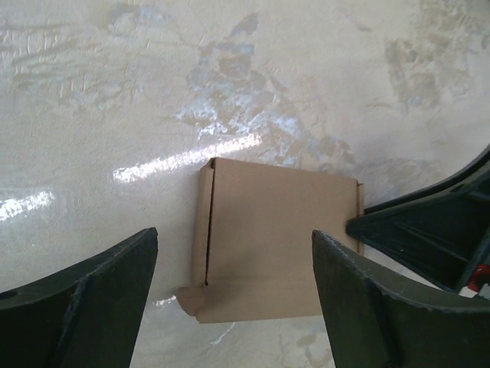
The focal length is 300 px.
To bring the tool in line with the cardboard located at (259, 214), nudge it right.
Counting only the direction the gripper points, the cardboard is ahead of the jaw tips by 4 cm.
